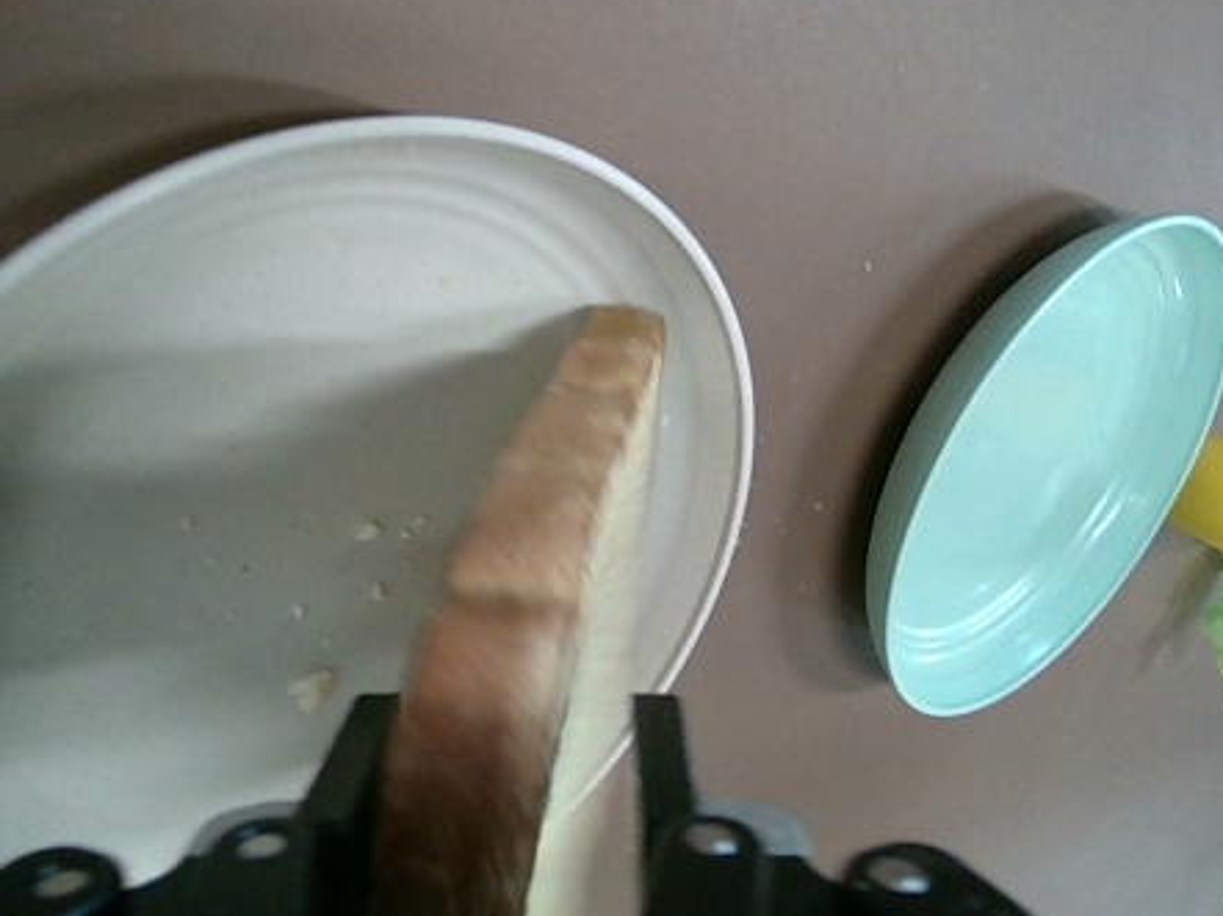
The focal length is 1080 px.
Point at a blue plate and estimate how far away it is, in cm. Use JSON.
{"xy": [1047, 455], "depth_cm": 41.3}
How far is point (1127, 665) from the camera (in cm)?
59.6
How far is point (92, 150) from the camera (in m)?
0.173
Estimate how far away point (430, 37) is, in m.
0.199
